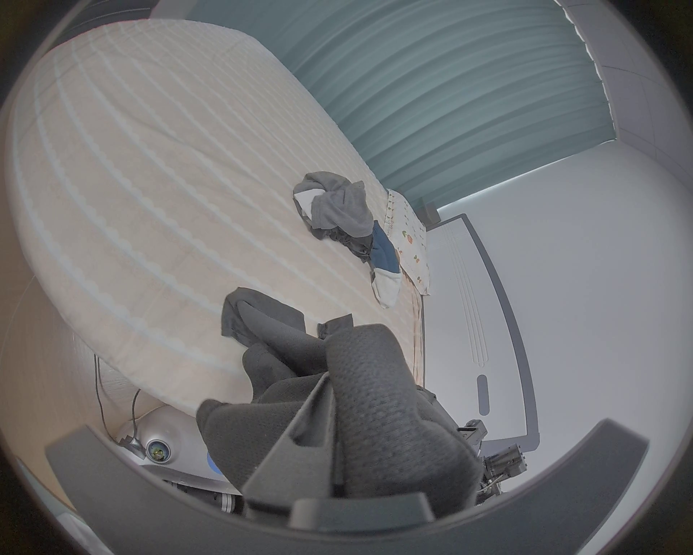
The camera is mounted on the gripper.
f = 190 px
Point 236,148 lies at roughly 35.8 cm from the camera.
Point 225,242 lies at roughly 29.6 cm from the camera.
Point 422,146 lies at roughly 125.3 cm from the camera.
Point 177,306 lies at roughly 20.9 cm from the camera.
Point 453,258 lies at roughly 105.6 cm from the camera.
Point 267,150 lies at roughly 44.3 cm from the camera.
